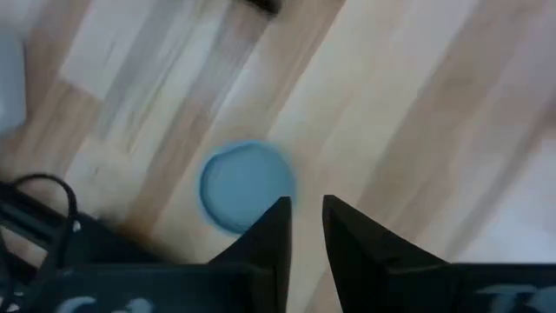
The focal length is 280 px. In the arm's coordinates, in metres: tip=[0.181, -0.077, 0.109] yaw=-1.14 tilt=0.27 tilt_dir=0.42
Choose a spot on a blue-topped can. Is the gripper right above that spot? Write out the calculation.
Blue-topped can: at (246, 186)
Spot straight below the gripper: (293, 170)
Offset right in the picture: about -0.039 m
Offset up in the picture: about -0.014 m
Picture right, in the arm's axes = (cos(yaw), sin(yaw)) = (cos(-1.14), sin(-1.14)) = (0.418, -0.909)
Picture up, in the arm's axes = (-sin(yaw), cos(yaw)) = (0.909, 0.418)
Move = offset right * picture right + offset up * picture up = -0.039 * (0.418, -0.909) + (-0.014) * (0.909, 0.418) = (-0.029, 0.030) m
New position = tip + move = (0.181, -0.077) + (-0.029, 0.030) = (0.152, -0.047) m
Distance to move = sqrt((-0.029)^2 + 0.030^2) = 0.042 m
Lined up (within 0.02 m)? 0.042 >= 0.02, so no
